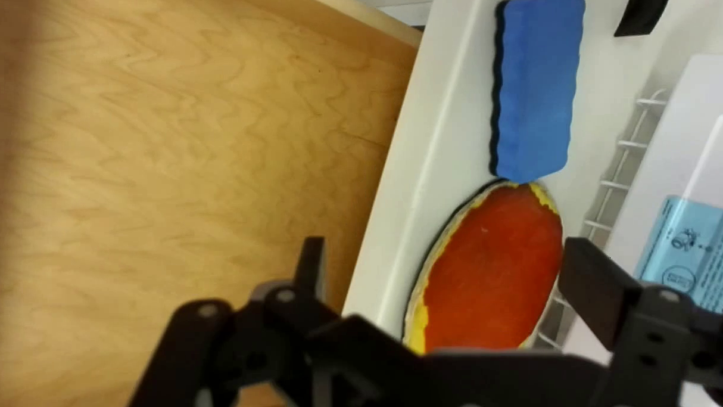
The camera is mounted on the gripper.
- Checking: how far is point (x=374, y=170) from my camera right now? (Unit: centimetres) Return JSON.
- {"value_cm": 44.4}
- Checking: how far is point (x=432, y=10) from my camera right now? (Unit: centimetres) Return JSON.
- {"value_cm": 26.9}
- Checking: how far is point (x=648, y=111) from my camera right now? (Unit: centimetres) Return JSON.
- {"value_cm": 37.3}
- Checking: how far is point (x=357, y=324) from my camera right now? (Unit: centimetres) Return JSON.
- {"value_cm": 9.6}
